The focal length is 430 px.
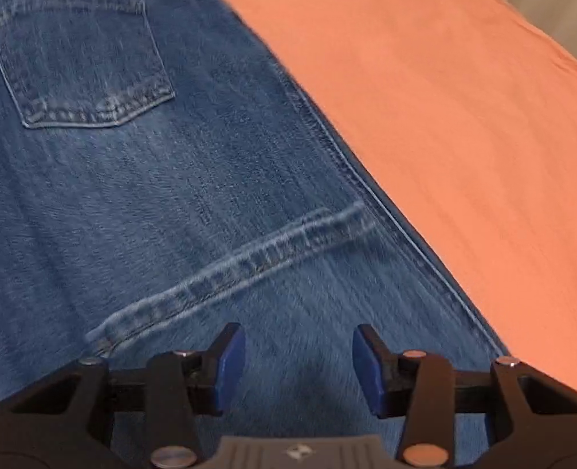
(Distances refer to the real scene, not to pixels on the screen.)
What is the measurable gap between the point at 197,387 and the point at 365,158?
28.0 centimetres

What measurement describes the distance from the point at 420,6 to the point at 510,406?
24.15 inches

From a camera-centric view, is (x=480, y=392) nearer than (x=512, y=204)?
Yes

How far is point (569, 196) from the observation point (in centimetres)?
39.6

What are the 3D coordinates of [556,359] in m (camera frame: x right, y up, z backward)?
(0.211, -0.100, -0.280)

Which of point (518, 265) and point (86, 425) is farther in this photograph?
point (518, 265)

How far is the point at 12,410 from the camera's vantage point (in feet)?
0.210

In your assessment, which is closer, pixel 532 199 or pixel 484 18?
pixel 532 199

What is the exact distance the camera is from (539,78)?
53.7cm

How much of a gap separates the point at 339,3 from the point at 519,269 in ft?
1.219

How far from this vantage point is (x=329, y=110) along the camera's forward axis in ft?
1.160

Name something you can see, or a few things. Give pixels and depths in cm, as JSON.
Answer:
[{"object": "orange sheet", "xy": [507, 132], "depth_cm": 42.3}]

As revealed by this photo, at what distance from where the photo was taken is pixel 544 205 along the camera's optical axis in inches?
14.69

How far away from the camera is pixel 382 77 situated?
40.5 centimetres

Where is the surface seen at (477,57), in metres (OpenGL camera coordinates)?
(0.253, 0.241, -0.503)

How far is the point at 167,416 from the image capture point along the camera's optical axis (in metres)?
0.068

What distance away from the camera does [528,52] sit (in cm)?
58.1

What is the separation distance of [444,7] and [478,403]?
0.652 meters
